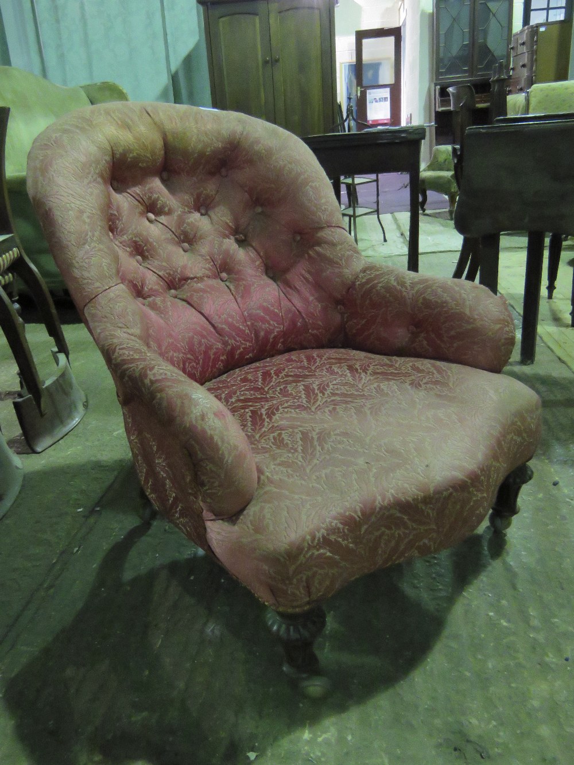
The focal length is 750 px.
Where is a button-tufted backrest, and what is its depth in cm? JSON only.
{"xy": [194, 231], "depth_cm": 155.0}
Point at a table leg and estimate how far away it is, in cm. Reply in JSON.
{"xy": [531, 295], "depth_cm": 223.4}
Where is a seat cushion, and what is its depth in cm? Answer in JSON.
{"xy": [364, 463], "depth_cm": 117.4}
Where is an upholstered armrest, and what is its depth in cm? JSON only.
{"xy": [176, 407], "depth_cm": 111.9}
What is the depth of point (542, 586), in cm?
140.0
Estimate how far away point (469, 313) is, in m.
1.420
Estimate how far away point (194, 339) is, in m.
1.471
